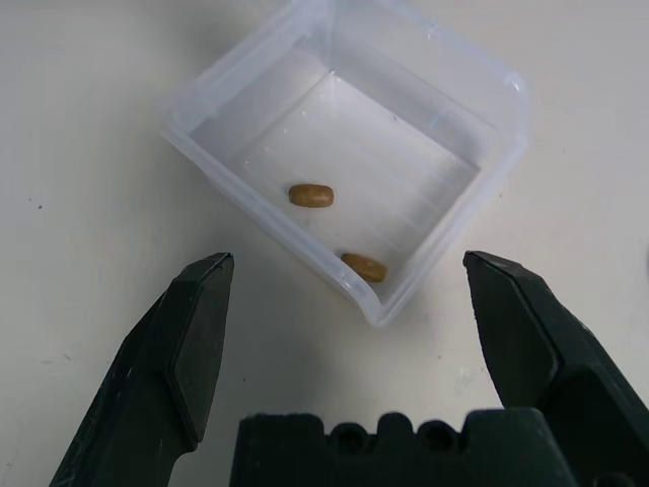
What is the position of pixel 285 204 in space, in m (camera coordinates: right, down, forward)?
(-0.014, -0.017, 0.177)

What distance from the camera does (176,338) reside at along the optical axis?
0.087m

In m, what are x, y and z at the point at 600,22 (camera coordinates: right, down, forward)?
(0.145, -0.114, 0.205)

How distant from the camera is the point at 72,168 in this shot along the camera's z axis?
0.188m

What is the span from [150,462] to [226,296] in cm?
5.2

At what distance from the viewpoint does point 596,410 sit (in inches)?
2.77

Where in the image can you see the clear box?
(406, 172)

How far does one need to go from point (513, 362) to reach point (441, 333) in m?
0.064

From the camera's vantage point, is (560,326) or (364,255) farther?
(364,255)

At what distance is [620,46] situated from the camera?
0.199 m

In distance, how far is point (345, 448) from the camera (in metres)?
0.063

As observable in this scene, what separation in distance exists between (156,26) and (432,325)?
210 mm

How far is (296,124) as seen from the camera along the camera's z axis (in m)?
0.192

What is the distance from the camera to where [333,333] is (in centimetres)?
15.8

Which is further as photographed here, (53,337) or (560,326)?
(53,337)

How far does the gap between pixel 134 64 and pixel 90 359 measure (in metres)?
0.150

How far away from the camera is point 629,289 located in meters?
0.157

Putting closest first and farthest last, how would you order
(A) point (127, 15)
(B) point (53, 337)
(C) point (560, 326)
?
1. (C) point (560, 326)
2. (B) point (53, 337)
3. (A) point (127, 15)
